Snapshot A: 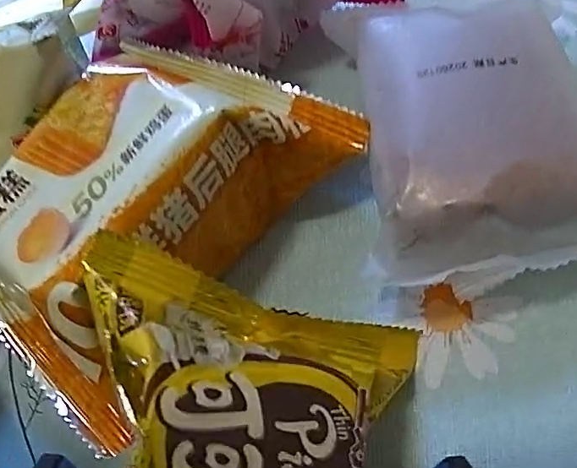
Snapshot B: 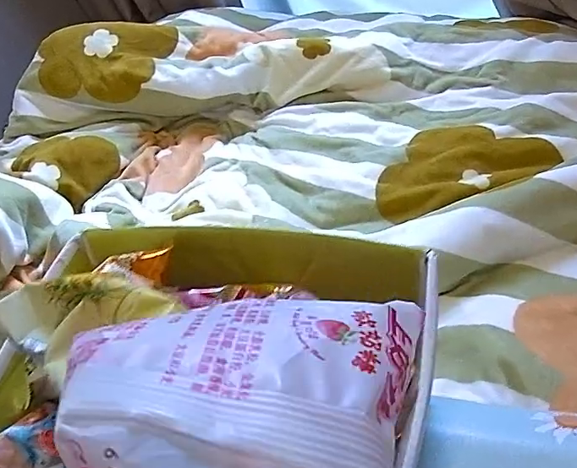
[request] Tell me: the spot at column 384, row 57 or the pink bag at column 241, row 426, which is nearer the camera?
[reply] pink bag at column 241, row 426
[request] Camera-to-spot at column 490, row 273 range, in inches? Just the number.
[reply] 24.4
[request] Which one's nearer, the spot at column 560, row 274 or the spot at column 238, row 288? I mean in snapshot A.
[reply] spot at column 560, row 274
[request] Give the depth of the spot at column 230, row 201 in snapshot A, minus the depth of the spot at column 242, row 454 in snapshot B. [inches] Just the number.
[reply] 2.6
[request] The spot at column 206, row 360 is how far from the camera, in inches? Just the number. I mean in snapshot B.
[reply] 3.5
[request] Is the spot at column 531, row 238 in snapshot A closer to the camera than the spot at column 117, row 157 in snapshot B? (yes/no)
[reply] Yes.
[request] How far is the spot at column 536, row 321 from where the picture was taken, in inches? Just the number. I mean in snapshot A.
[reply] 5.1
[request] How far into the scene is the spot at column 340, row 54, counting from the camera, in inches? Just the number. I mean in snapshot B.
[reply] 37.6
